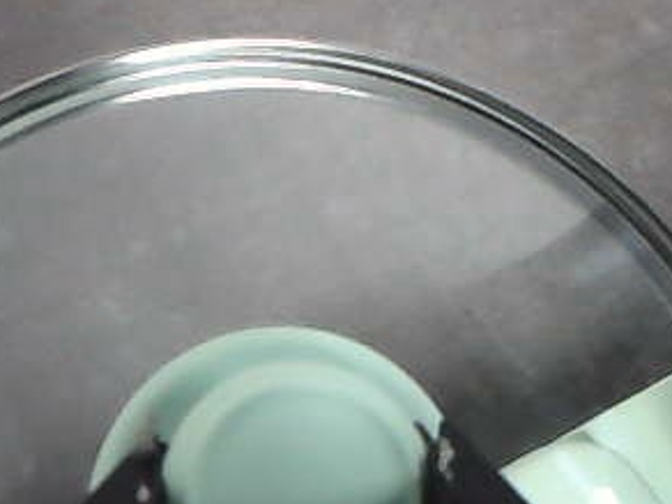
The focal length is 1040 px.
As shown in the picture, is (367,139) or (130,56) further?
(367,139)

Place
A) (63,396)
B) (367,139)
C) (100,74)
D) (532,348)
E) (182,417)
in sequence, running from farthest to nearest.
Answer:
(367,139)
(532,348)
(63,396)
(100,74)
(182,417)

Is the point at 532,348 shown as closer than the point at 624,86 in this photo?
Yes

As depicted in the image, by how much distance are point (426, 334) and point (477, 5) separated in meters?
0.180

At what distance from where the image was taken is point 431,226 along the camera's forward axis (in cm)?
48.2

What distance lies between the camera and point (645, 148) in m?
0.508

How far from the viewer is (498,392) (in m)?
0.455

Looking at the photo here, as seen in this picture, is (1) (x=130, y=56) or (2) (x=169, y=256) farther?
(2) (x=169, y=256)

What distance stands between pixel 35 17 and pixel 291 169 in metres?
0.150

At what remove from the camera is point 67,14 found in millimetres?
509

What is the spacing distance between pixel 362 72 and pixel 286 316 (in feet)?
0.938

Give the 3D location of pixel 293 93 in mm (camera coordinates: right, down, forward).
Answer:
(-7, -28, 183)

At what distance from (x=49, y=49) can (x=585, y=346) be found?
0.287m

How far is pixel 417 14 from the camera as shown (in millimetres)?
528

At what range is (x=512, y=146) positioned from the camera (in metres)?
0.182

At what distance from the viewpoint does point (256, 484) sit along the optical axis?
0.356 feet

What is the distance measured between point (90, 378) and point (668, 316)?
305 millimetres

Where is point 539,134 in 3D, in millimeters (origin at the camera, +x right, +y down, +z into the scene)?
(35, -20, 181)

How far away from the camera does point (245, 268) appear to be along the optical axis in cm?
46.7

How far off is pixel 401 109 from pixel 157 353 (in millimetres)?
287

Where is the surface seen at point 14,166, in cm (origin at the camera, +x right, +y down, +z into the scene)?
(-5.2, -1.4, 16.8)

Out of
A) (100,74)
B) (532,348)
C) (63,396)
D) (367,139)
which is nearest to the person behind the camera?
(100,74)

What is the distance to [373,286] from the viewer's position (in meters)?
0.469
